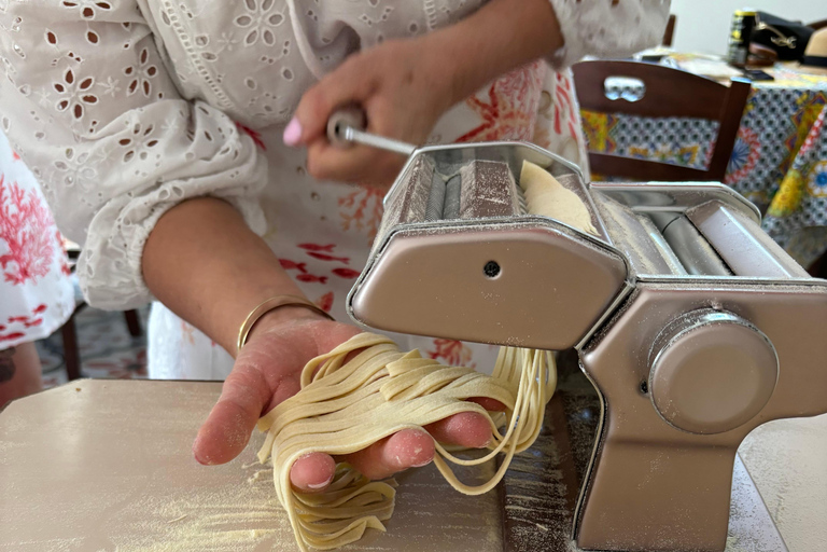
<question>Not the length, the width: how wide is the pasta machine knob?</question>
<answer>About 6.4 cm</answer>
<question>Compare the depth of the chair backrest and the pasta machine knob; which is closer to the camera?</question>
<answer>The pasta machine knob</answer>
